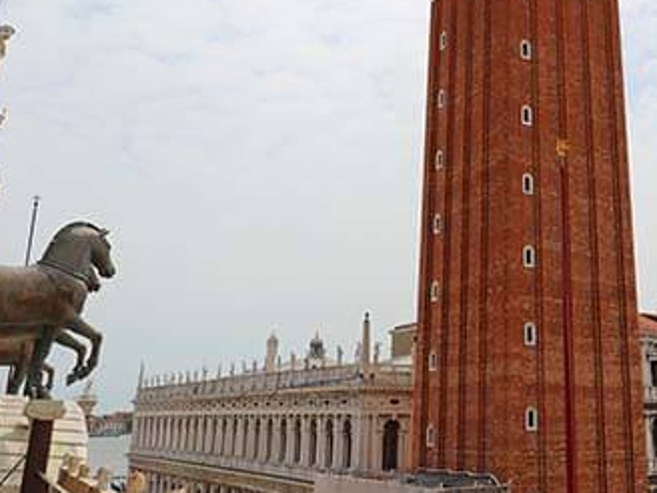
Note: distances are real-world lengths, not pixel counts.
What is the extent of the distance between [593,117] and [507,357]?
11.6 metres

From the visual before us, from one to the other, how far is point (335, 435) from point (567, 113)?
2335cm

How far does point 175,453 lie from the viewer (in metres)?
69.8

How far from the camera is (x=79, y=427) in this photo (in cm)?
1473

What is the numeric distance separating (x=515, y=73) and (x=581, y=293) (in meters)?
9.45

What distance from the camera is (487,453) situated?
99.5 feet

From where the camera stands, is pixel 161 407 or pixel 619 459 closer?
pixel 619 459

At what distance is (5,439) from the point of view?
13633mm

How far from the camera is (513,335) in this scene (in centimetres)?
3037

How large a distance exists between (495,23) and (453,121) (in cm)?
495

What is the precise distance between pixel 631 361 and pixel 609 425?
9.29 ft

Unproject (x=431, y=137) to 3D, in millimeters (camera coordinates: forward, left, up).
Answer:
(38190, -5106, 5181)

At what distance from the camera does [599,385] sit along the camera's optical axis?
103 feet

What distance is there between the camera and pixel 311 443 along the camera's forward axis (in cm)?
4986

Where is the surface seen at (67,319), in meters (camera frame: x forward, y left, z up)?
(11.84, 3.23, -0.90)

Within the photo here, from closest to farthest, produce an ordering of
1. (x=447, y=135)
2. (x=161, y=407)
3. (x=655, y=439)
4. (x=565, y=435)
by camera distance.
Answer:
(x=565, y=435), (x=447, y=135), (x=655, y=439), (x=161, y=407)

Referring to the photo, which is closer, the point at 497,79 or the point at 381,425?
the point at 497,79

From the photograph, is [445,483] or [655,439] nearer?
[445,483]

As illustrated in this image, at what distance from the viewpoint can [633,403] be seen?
32.3m

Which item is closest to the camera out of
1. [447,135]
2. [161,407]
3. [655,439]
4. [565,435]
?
[565,435]

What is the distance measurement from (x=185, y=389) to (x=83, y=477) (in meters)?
60.3

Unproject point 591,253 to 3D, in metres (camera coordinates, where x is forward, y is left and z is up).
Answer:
(32.42, -11.01, -0.34)

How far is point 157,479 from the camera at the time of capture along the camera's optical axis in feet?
235
